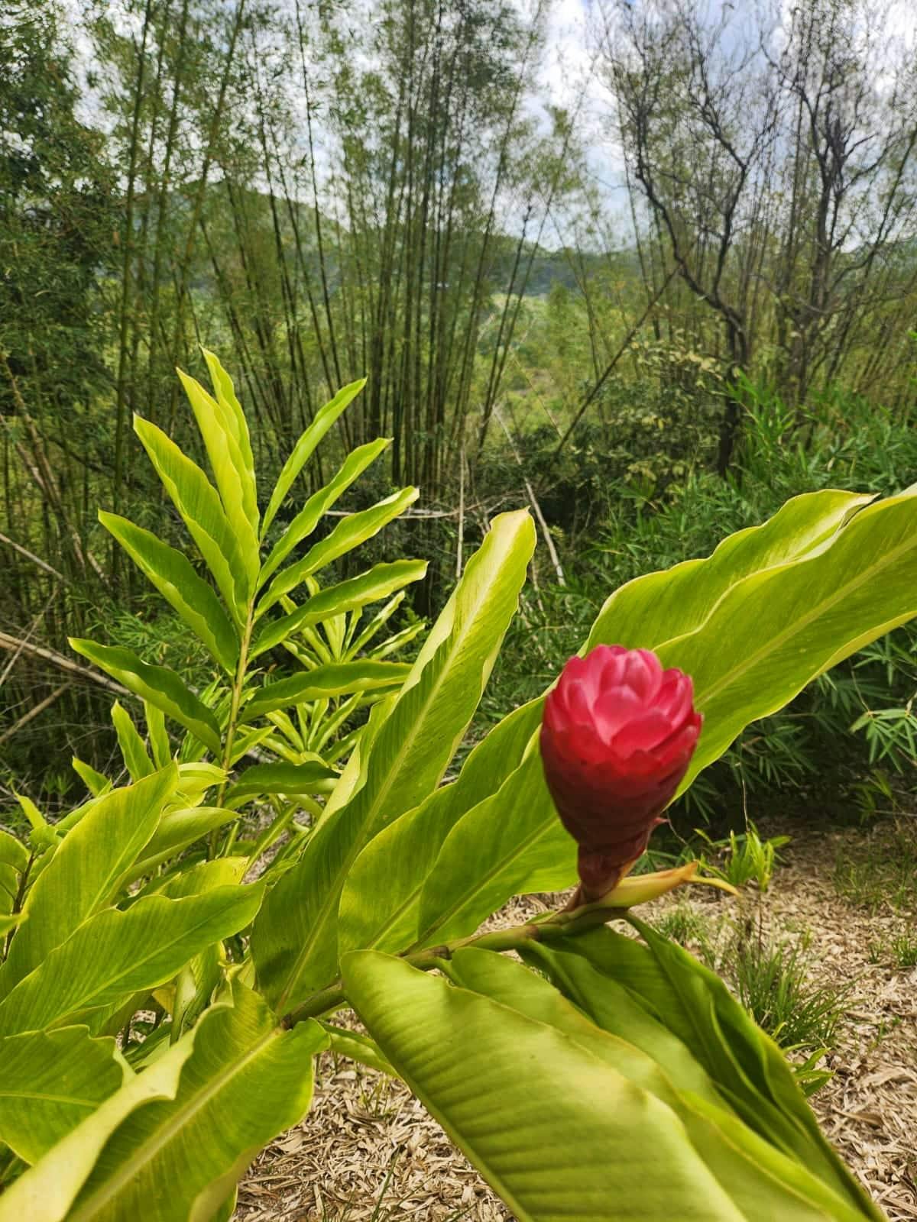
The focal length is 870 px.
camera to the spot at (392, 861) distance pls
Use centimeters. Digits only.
46.1
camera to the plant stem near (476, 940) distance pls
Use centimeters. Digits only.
43.7
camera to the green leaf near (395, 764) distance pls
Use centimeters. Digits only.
50.8
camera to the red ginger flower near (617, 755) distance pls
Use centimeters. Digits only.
35.0
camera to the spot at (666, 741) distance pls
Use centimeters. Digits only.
35.1
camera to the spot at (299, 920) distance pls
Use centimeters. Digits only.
49.2
